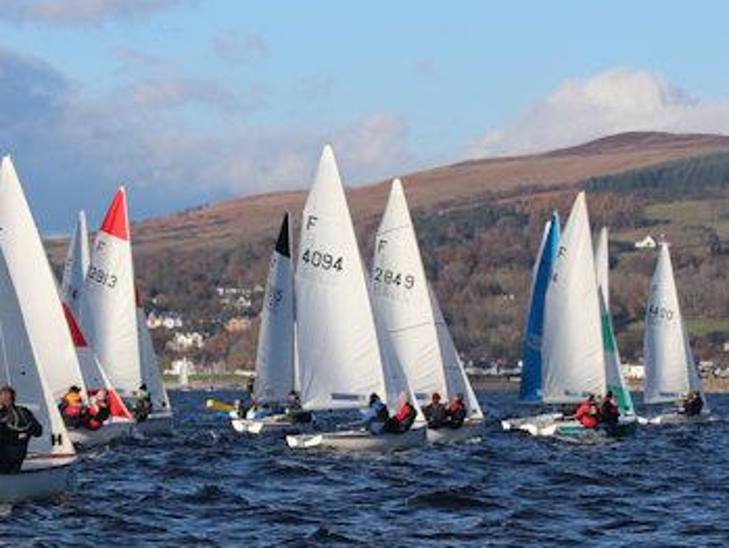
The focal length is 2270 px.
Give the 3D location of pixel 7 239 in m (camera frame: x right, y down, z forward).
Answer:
(-8.65, -0.83, 54.57)

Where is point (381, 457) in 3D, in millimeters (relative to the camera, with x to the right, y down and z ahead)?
(376, 4184, 52153)

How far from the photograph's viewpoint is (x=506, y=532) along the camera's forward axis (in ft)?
105

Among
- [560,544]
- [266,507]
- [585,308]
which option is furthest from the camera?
[585,308]

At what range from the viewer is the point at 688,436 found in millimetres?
72665

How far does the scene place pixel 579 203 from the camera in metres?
67.8

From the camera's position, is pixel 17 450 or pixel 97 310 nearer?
pixel 17 450

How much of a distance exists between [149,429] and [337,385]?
8204mm

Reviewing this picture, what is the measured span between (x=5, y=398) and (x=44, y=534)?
3.34m

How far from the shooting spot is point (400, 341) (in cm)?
5903

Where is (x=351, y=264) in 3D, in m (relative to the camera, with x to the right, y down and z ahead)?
(-0.32, -0.23, 56.81)

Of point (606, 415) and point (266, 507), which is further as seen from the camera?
point (606, 415)

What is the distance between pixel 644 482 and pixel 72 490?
48.7 ft

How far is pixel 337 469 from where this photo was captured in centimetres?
4690

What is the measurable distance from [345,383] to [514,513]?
20.6m

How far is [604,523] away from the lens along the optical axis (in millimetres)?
34313

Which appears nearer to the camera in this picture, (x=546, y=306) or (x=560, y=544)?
(x=560, y=544)

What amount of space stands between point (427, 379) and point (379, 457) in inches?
289

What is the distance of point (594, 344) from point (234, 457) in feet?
61.1

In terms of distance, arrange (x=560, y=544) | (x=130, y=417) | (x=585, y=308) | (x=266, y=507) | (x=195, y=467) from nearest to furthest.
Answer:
(x=560, y=544)
(x=266, y=507)
(x=195, y=467)
(x=130, y=417)
(x=585, y=308)

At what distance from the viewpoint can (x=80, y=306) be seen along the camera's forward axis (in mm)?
65008

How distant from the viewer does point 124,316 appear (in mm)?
65050

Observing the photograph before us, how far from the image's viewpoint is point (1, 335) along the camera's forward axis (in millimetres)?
34554
